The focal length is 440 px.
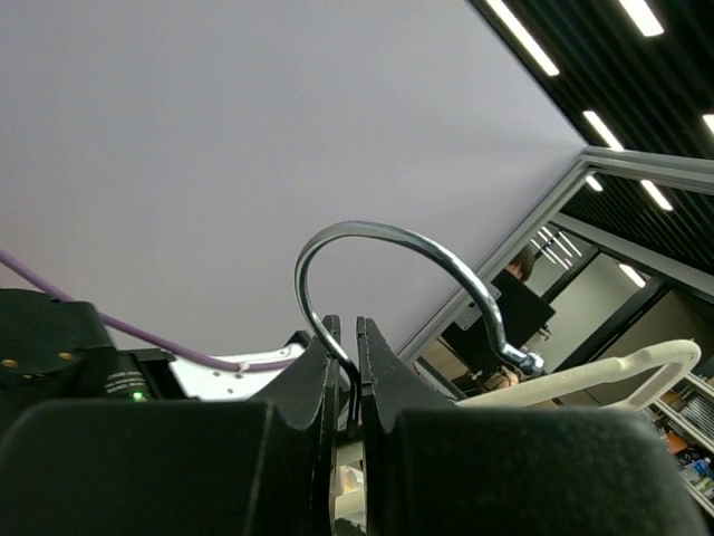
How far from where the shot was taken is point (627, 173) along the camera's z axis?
26.88 inches

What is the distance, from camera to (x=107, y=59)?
61.9 centimetres

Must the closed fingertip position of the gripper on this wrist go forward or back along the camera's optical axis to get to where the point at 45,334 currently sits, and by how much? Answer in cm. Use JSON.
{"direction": "forward", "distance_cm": 5.9}

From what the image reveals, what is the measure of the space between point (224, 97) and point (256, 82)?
5.3cm

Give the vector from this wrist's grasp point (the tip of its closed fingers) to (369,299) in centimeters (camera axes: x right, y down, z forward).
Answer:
(2.3, 3.2, 66.1)

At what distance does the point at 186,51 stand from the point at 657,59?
2.598 metres

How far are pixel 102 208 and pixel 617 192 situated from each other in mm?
4712

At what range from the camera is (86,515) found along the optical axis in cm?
2.9

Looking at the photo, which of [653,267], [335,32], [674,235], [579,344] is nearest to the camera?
[335,32]

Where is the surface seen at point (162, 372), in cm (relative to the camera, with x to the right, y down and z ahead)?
(-14.5, 7.4, 32.0)

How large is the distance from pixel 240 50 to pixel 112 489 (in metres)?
0.710

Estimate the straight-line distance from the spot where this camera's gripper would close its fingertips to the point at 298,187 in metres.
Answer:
0.598

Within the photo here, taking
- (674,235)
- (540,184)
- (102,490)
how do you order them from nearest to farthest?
1. (102,490)
2. (540,184)
3. (674,235)

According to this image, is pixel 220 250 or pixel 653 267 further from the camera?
pixel 653 267

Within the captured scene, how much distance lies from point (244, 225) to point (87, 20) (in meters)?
0.354

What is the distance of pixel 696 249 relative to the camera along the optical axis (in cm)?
393.0

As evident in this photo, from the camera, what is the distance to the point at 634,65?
244.2 cm

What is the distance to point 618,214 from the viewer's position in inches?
181.50

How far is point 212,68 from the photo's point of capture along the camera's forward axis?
638 millimetres

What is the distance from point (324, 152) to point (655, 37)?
2358 mm

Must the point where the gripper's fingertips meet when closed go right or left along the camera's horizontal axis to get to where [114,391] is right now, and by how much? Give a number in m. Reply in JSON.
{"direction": "left", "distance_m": 0.156}

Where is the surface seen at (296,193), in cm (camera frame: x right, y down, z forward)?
(-10.3, -13.0, 72.1)

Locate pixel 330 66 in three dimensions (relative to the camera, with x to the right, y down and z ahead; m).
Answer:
(-0.042, -0.312, 0.657)

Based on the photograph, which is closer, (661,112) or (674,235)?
(661,112)

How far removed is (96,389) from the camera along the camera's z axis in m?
0.246

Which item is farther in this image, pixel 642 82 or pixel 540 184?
pixel 642 82

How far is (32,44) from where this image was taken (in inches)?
23.69
